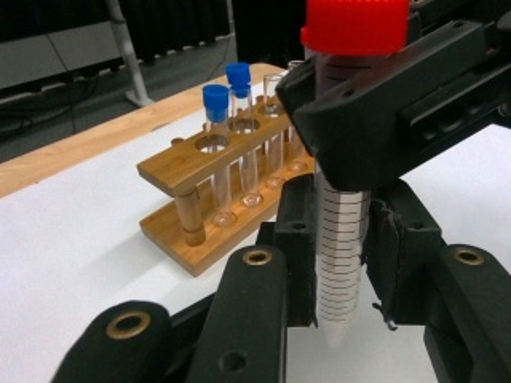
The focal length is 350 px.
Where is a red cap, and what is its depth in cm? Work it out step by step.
Position in the image: (355, 27)
Opposite edges: (304, 27), (406, 27)
Size in pixels = 406 - 304 = 102 px
Real size ~ 2.2 cm
Depth = focal length * real size / size in pixels = 350 * 2.2 / 102 = 7.5 cm
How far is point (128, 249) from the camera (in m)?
0.268
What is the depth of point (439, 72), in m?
0.068
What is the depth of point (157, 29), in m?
2.067
